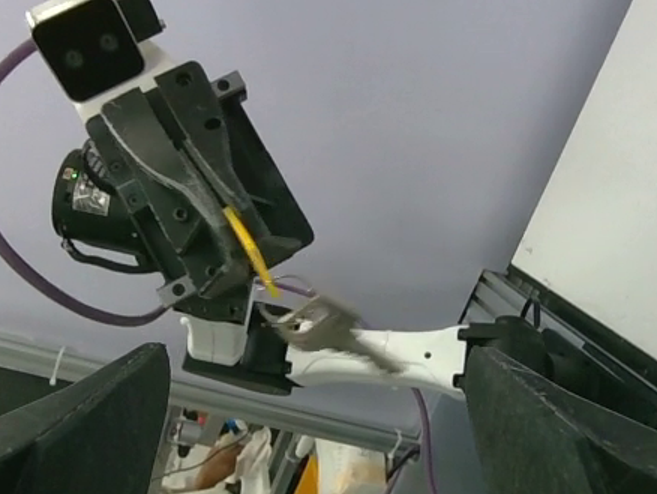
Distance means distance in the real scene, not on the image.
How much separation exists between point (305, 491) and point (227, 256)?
96.3 cm

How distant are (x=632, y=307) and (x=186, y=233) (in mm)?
497

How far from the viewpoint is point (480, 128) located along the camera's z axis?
80.3 cm

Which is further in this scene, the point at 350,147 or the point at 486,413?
the point at 350,147

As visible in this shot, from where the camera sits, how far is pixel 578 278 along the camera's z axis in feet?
2.225

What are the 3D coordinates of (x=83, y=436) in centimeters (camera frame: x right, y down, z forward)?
(-4.0, 3.1, 9.4)

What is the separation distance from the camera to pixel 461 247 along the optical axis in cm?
84.9

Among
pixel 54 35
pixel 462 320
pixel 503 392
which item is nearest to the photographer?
pixel 503 392

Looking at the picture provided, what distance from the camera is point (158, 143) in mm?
257

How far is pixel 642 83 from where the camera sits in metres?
0.677

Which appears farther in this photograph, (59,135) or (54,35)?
(59,135)

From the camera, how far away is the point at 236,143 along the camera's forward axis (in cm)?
29.2

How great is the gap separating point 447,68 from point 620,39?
21.2 cm

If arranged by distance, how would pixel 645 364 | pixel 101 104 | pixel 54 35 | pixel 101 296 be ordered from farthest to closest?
1. pixel 101 296
2. pixel 645 364
3. pixel 101 104
4. pixel 54 35

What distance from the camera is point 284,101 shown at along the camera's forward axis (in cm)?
74.5

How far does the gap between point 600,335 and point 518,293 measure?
170mm

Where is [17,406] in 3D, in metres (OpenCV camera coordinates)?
(-0.470, 0.240, 0.873)

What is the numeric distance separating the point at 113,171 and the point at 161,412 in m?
0.162

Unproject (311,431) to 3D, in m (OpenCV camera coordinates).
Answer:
(-0.025, 0.272, 0.855)

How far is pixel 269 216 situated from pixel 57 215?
14.9cm

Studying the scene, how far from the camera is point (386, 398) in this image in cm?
88.8

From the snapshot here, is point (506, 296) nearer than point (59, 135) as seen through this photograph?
No

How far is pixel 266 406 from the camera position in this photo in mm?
834
